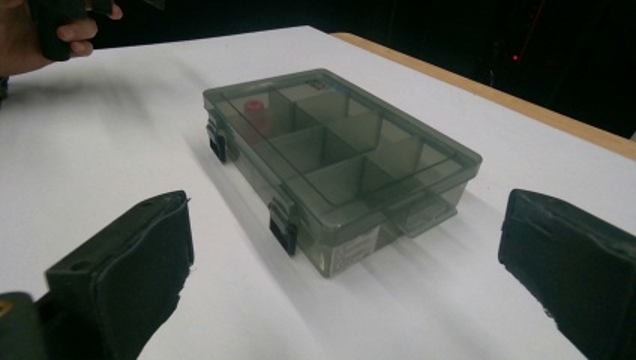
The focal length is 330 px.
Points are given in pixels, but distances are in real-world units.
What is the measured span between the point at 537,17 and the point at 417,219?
1835mm

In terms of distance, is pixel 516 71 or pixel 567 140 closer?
pixel 567 140

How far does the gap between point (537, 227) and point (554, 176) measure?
0.272m

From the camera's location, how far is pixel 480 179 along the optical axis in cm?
28.5

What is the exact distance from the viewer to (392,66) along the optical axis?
506 mm

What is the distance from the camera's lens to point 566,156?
1.053 ft

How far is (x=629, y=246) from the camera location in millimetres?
61

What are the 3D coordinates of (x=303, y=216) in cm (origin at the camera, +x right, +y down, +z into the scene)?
(-0.8, 2.1, 18.4)

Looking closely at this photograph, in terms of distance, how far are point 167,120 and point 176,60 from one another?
0.185 meters

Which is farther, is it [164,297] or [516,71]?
[516,71]

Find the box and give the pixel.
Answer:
(338, 158)

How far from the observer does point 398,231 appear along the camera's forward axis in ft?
0.712

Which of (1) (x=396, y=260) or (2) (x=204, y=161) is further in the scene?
(2) (x=204, y=161)

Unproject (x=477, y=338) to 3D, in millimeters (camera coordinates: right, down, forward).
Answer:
(85, 84, 172)

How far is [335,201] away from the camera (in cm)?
18.0

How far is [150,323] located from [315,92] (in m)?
0.283

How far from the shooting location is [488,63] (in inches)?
66.07

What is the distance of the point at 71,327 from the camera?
0.181ft
